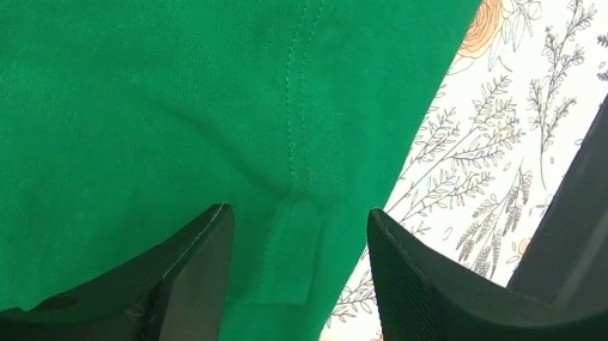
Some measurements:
Operator question: is the green cloth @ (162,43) to the gripper's left in this view? Return a boolean.
True
The green cloth: still ahead of the fingertips after they advance 20 millimeters in the direction they face? Return a boolean.
True
